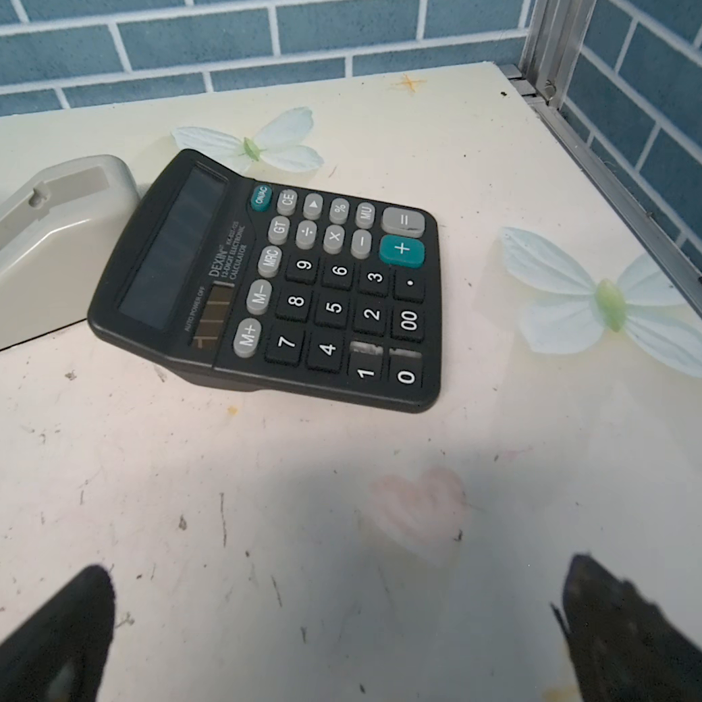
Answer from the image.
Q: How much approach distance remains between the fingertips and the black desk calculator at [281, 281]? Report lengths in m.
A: 0.137 meters.
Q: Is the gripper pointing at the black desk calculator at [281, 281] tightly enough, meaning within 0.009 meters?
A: No.
